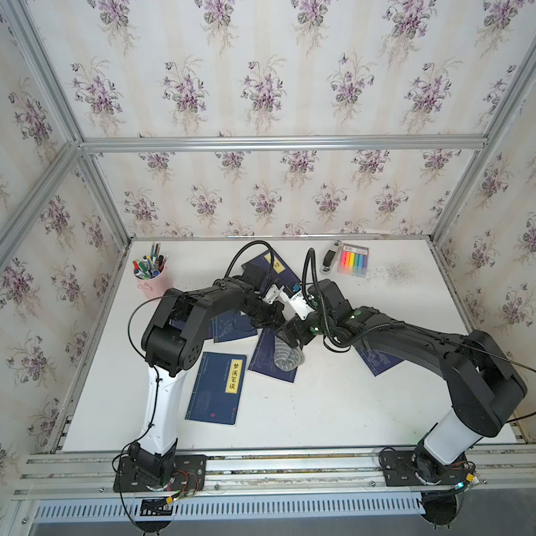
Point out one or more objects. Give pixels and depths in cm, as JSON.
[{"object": "blue book", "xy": [214, 397], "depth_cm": 85.3}, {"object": "grey black stapler", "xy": [329, 259], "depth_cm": 110.4}, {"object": "pink pen cup", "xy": [152, 272], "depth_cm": 98.7}, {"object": "clear box of highlighters", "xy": [353, 259], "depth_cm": 116.3}]
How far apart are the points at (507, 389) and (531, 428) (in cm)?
56.7
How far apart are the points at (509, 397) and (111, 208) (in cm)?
118.0
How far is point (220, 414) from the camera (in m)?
0.823
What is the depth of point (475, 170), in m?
1.034
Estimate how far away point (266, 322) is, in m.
0.904
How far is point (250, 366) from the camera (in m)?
0.903
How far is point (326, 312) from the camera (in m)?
0.690
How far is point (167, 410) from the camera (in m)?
0.606
